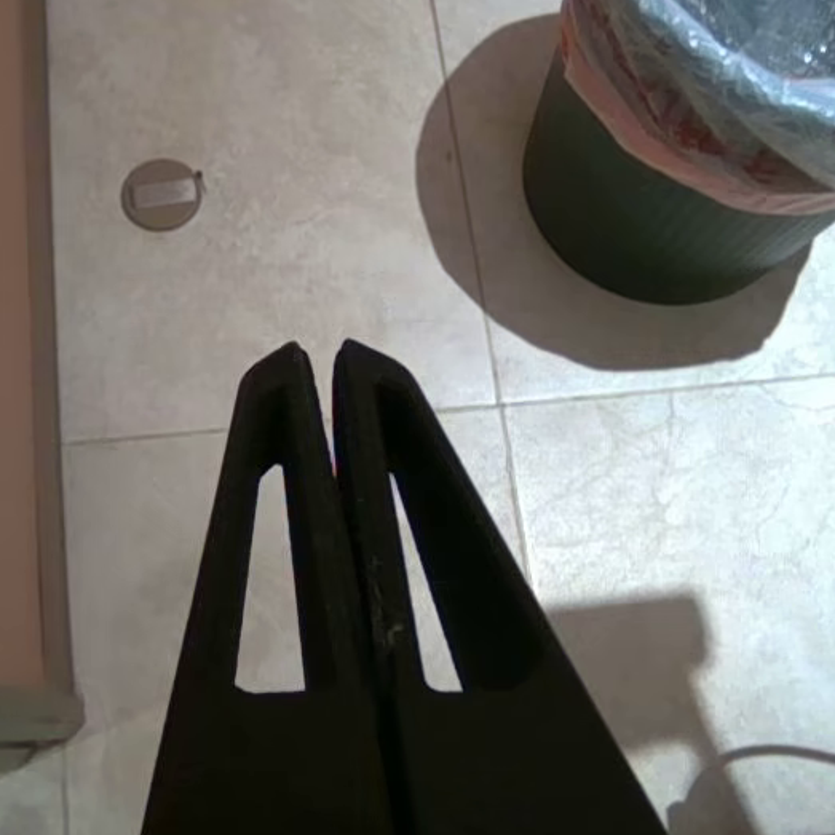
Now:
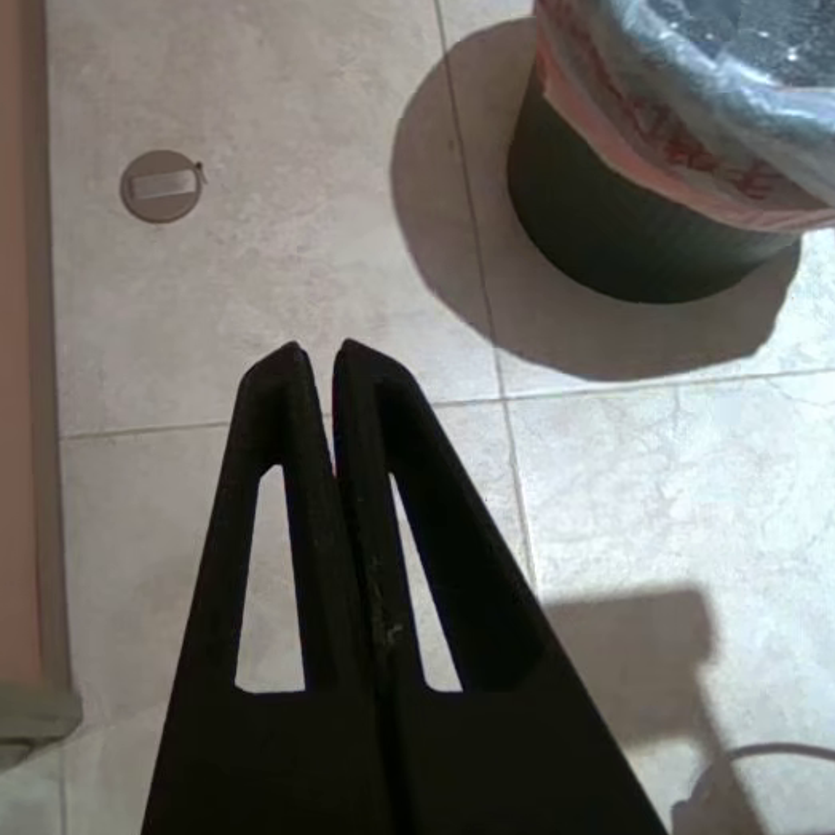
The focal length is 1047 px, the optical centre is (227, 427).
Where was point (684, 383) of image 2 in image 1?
[678, 390]
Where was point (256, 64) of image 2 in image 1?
[255, 73]
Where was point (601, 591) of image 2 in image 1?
[596, 595]
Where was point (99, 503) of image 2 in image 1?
[101, 508]
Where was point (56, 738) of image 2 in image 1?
[58, 741]
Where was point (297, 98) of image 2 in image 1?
[296, 107]
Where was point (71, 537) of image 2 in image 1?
[72, 542]
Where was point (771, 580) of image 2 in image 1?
[765, 584]
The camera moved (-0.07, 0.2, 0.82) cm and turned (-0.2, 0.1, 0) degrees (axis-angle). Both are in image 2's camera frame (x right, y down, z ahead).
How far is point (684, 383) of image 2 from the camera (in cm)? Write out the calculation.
In image 1: (678, 390)
Lens distortion: small
With the camera's turn undone = (678, 390) rotated by (0.2, -0.1, 0) degrees = (676, 386)
Disparity in x = 676 − 684 = -8 px, too small to triangulate
Estimated depth ≈ 70.9 cm
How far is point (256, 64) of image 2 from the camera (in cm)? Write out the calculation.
In image 1: (255, 73)
Lens distortion: small
With the camera's turn undone = (255, 73) rotated by (0.2, -0.1, 0) degrees = (253, 69)
Disparity in y = 69 − 64 = 5 px, too small to triangulate
Estimated depth ≈ 80.6 cm
